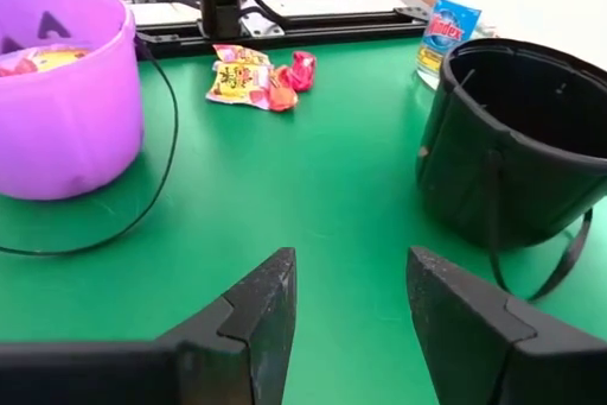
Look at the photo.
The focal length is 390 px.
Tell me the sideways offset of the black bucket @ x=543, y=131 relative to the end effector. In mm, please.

Right: 228 mm.

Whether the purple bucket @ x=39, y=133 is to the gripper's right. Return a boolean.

False

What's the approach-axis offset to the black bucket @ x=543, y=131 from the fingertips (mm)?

About 303 mm.

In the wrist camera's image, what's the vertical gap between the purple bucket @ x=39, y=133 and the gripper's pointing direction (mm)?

Up: 6 mm.

